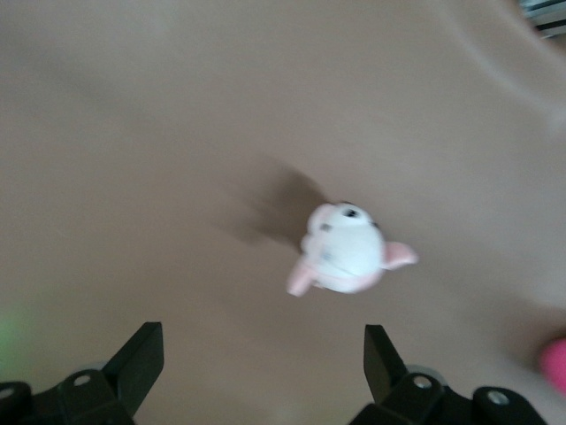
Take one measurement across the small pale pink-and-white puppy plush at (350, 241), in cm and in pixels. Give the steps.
Real span ≈ 12.0 cm
Edge pixels: (349, 203), (353, 292)
Apparent span = sqrt((353 - 349)^2 + (292 - 203)^2) = 89 px
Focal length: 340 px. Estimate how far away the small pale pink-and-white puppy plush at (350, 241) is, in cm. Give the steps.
Depth = focal length * real span / apparent span = 340 * 12.0 / 89 = 45.8 cm
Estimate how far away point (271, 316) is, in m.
0.619
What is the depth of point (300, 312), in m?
0.623
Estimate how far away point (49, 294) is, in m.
0.557
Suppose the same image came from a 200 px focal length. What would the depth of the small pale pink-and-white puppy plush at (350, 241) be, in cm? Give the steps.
Depth = focal length * real span / apparent span = 200 * 12.0 / 89 = 27.0 cm
